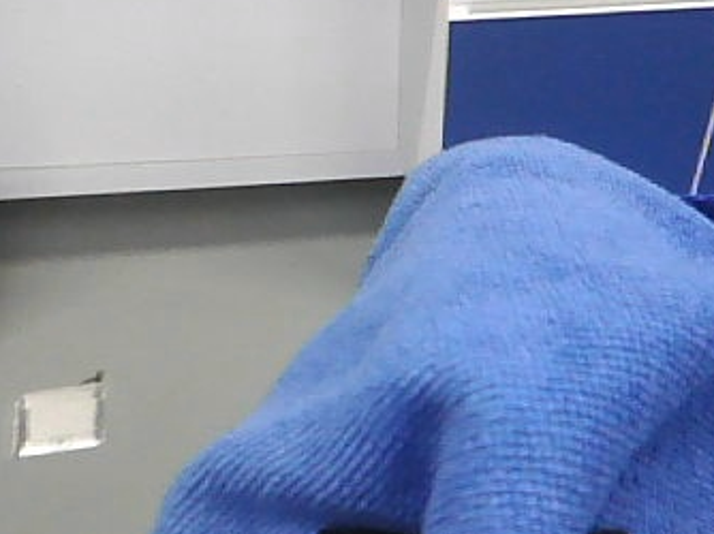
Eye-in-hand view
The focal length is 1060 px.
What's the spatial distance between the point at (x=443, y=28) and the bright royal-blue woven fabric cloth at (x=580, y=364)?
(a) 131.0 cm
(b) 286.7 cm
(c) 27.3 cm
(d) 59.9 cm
(a)
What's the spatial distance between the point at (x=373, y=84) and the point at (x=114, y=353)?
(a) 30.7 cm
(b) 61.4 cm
(b)
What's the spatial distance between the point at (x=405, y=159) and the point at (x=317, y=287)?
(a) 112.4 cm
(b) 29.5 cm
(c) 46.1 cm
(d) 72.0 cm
(b)
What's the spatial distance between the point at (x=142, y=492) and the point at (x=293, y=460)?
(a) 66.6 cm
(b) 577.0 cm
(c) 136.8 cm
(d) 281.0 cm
(c)
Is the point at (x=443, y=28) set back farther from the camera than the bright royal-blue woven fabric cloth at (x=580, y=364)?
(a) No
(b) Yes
(b)
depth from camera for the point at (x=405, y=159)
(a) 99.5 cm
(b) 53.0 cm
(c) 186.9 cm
(c)
